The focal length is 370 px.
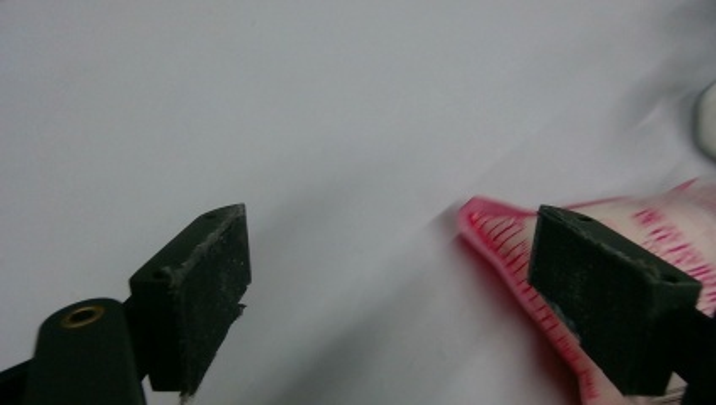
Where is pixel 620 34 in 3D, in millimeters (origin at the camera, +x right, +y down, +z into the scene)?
(212, -136, 294)

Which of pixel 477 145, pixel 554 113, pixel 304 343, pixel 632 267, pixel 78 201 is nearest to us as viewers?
pixel 632 267

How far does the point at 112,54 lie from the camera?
23.1cm

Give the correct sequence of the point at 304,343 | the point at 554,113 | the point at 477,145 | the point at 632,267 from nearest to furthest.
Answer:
the point at 632,267
the point at 304,343
the point at 477,145
the point at 554,113

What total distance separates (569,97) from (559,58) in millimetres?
42

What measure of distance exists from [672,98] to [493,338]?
0.231 meters

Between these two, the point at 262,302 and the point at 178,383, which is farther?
the point at 262,302

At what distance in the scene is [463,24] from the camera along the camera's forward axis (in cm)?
28.2

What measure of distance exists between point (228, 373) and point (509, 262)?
4.94 inches

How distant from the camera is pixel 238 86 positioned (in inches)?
8.90

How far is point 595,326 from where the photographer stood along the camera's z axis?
0.249 ft

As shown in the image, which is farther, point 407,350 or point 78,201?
point 78,201

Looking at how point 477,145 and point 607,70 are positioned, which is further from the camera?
point 607,70

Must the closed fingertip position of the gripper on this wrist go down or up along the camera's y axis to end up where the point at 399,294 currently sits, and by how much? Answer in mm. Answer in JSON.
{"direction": "down", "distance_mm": 34}

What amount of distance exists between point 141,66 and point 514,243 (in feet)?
0.783

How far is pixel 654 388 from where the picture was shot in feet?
0.219

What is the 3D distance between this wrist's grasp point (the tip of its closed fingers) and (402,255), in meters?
0.067

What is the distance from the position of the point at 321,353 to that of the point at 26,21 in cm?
28.7

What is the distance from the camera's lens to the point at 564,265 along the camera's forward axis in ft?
0.278

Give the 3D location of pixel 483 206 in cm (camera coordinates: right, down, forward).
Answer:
(6.3, 0.2, 18.3)

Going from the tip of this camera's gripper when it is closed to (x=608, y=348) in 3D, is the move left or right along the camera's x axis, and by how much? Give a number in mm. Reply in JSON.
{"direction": "right", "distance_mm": 41}

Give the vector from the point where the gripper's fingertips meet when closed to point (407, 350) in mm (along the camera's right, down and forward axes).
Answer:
(11, 55, 42)

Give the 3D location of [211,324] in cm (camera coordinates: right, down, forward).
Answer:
(-3.1, 2.6, 7.8)

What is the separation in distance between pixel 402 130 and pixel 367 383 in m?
0.138

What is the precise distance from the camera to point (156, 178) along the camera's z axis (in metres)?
0.188

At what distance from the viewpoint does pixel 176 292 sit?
65 millimetres

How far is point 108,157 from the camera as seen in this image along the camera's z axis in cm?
19.2
